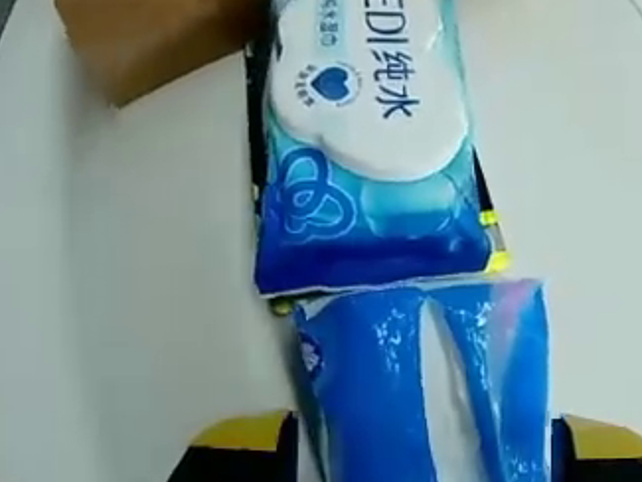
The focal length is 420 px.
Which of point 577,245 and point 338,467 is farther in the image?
point 577,245

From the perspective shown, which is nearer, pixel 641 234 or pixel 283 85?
pixel 283 85

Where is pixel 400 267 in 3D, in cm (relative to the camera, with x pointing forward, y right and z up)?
(15.8, 3.0, -1.0)

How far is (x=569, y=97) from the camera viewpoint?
0.222 metres

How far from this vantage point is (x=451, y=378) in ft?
0.416

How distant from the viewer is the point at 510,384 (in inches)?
4.93

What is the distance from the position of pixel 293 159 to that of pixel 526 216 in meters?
0.130

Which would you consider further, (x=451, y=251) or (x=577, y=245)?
(x=577, y=245)

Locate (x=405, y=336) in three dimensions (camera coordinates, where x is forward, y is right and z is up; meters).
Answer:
(0.131, 0.027, -0.031)

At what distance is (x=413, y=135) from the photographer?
0.459 ft

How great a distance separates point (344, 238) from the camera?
146 millimetres

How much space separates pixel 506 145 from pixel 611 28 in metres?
0.173

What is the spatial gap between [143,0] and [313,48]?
3.67 inches

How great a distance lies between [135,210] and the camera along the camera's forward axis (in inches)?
8.03

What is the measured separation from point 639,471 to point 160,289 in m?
0.197

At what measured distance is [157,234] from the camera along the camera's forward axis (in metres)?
0.201

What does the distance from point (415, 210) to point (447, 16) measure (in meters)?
0.101

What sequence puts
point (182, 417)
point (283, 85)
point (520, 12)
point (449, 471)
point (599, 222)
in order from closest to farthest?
1. point (449, 471)
2. point (283, 85)
3. point (182, 417)
4. point (599, 222)
5. point (520, 12)

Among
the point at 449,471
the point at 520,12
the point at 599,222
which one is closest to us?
the point at 449,471

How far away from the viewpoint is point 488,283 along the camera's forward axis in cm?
13.9

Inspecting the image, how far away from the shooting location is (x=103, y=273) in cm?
19.5

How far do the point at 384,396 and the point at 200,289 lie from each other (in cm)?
10.5

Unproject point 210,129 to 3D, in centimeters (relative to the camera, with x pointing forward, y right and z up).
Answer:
(21.5, -6.2, 5.8)
